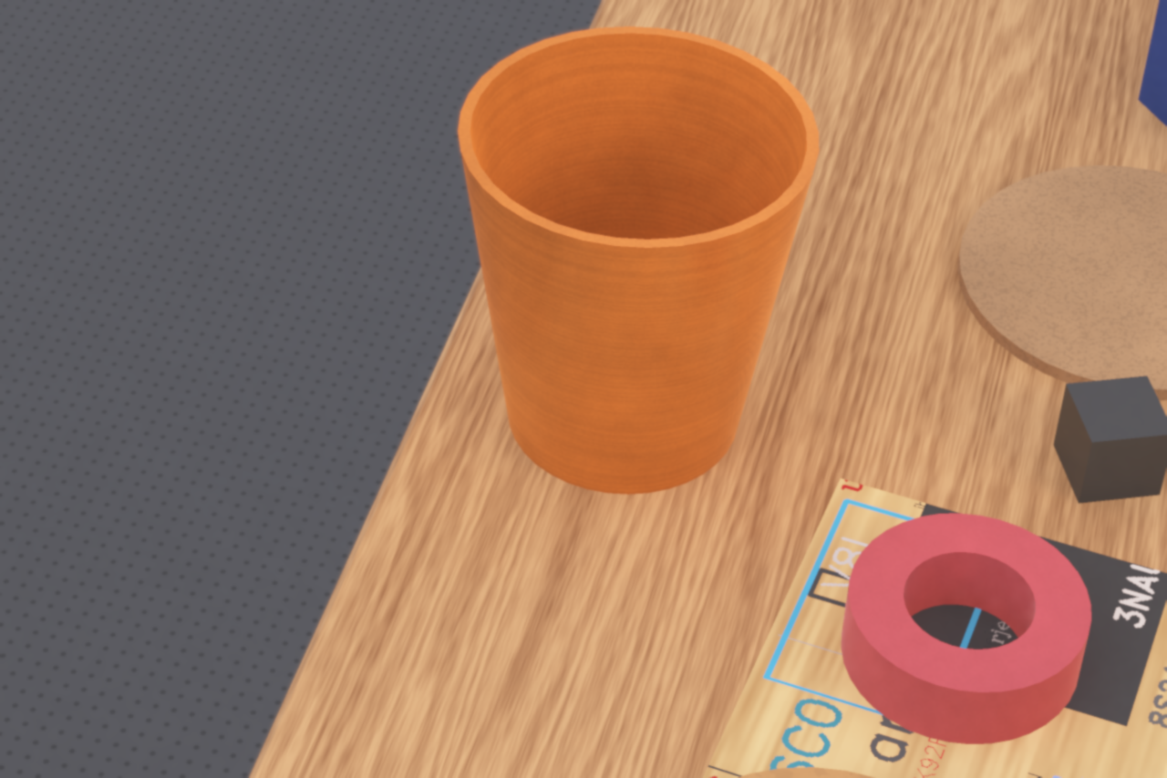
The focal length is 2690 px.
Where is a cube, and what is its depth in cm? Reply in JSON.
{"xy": [1112, 439], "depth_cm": 69.1}
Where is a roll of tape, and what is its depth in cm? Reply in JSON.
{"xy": [948, 674], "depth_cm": 63.4}
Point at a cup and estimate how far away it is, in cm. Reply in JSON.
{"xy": [622, 314], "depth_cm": 64.7}
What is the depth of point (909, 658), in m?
0.637
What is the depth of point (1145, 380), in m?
0.708
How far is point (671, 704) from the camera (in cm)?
65.1
